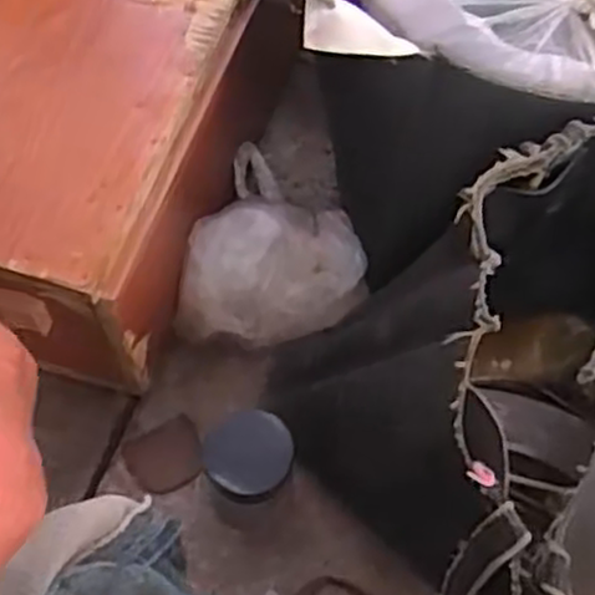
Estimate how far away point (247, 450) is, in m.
0.616
